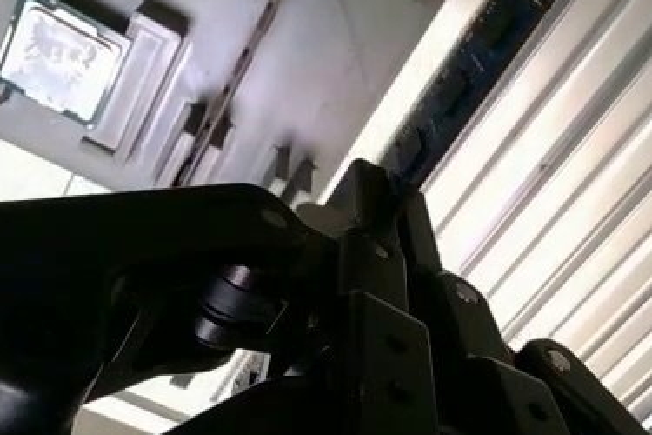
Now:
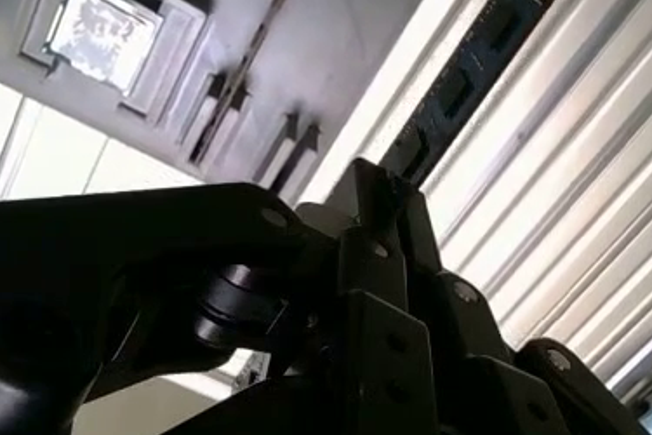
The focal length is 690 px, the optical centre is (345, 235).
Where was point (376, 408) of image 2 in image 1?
on the gripper
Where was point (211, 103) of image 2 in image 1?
[188, 139]
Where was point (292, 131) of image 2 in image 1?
[283, 167]
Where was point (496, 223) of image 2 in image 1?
[513, 265]
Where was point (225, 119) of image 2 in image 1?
[204, 157]
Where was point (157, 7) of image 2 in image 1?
[123, 29]
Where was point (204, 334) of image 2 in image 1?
on the gripper
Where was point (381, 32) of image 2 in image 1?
[385, 55]
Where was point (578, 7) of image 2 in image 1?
[612, 26]
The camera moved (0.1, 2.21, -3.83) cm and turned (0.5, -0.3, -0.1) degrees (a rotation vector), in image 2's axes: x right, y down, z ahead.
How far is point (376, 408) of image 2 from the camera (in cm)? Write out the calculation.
Same point in image 1: it moves with the camera, so can't triangulate
Depth ≈ 7.8 cm
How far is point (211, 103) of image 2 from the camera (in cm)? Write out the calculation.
Same point in image 1: (188, 139)
Lens distortion: small
With the camera's turn undone = (188, 139) rotated by (-0.5, 0.3, 0.1) degrees = (192, 145)
Shift in y = 145 - 103 = 42 px
Pixels from centre = 145 - 235 = -90 px
Depth = (focal length × move down - pixels from centre × move ahead) / shift = (690 × 2.21 - (-90) × (-3.83)) / 42 = (1524.9 - 344.7) / 42 = 1180.2 / 42 = 28.1 cm
